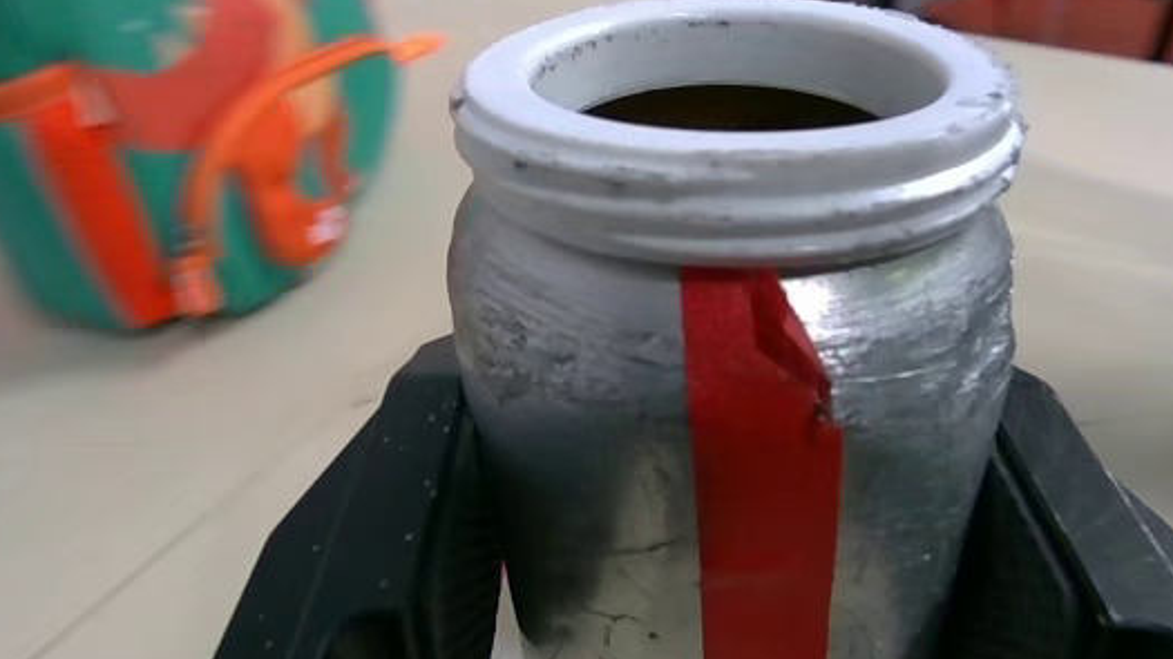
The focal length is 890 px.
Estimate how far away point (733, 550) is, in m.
0.062
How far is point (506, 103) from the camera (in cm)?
6.1
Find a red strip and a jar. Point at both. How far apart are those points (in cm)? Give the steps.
Red strip: pixel (765, 436), depth ≈ 5.8 cm
Jar: pixel (731, 309), depth ≈ 5.6 cm
Difference across the image ≈ 0.9 cm
Depth difference = 5.8 - 5.6 = 0.2 cm
Straight-line distance = √(difference across the image² + depth difference²) = √(0.9² + 0.2²) = 0.9 cm
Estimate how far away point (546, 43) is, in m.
0.071
